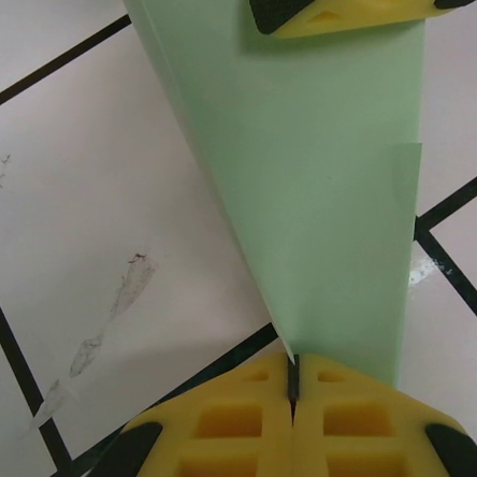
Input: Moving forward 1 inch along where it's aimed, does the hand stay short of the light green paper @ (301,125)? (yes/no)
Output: yes
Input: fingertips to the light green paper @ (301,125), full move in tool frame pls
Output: right 0.2 cm, up 4.6 cm and forward 4.1 cm
